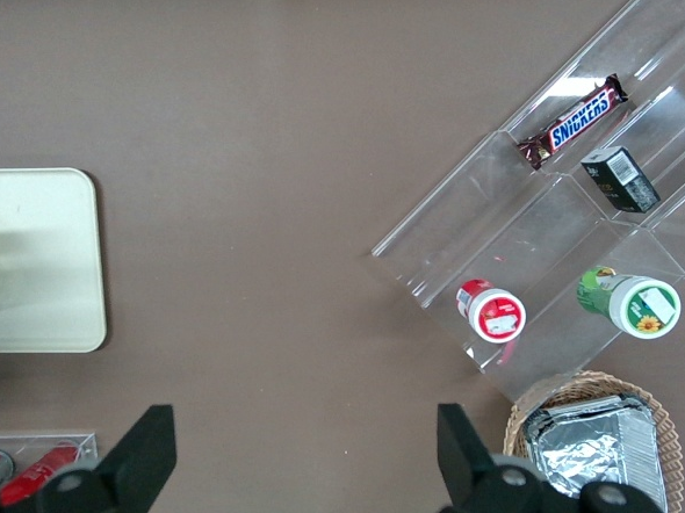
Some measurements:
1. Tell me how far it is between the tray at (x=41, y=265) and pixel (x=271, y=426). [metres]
My estimate is 0.384 metres.
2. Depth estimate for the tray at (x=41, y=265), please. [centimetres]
Its depth is about 62.5 centimetres.
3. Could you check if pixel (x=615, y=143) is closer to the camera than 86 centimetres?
Yep.
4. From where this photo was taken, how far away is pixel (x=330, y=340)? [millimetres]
The depth is 629 millimetres.
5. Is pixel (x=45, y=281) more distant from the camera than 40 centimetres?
Yep.
